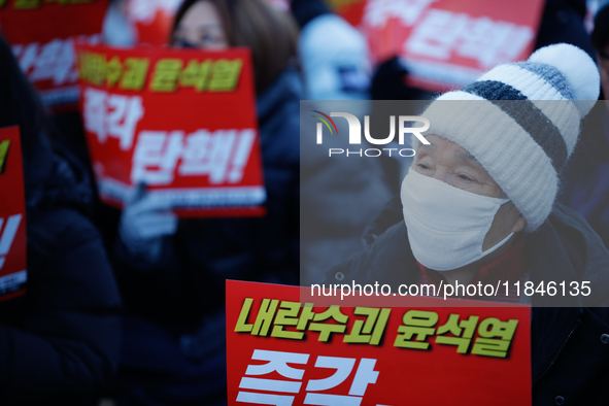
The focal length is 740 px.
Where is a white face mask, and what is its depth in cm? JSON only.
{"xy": [446, 222], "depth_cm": 91.4}
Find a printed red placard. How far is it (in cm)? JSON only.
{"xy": [174, 127], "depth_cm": 165.8}
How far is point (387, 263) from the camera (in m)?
0.990
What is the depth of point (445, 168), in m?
0.915
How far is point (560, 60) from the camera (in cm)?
94.4
